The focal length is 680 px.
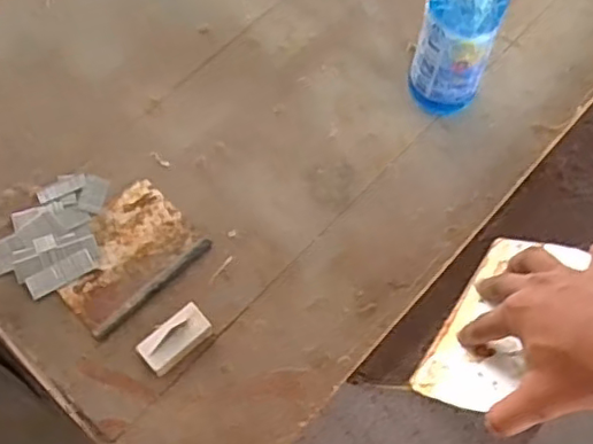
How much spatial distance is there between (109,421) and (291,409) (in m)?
0.138

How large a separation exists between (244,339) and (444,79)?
10.85 inches

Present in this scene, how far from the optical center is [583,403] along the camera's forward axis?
40.4 centimetres

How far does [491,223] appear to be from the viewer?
580mm

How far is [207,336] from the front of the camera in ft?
1.749

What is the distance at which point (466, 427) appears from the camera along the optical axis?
49.2cm

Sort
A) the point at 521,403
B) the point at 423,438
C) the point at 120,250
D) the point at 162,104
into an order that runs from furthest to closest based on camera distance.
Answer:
the point at 162,104 → the point at 120,250 → the point at 423,438 → the point at 521,403

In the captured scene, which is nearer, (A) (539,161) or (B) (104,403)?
(B) (104,403)

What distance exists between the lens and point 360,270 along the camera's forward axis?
0.569 metres

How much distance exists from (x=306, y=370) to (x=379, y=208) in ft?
0.515

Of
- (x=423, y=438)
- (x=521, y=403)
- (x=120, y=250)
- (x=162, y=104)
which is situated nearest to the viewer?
(x=521, y=403)

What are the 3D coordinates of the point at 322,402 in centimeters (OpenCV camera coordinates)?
(1.9, 13.6, 51.1)

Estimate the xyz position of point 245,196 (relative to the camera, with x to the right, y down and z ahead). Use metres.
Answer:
(-0.045, -0.022, 0.600)

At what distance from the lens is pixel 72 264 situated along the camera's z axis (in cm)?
56.5

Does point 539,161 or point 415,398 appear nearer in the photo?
point 415,398

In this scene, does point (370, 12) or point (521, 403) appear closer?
point (521, 403)

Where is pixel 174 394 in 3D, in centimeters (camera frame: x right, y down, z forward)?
(-9.4, 13.3, 52.3)

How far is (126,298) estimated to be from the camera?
550mm

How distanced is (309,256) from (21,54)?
342 mm

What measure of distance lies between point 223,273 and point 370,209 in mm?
139

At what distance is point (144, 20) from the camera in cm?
66.6

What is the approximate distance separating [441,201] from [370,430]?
0.688 ft

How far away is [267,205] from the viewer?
595 millimetres
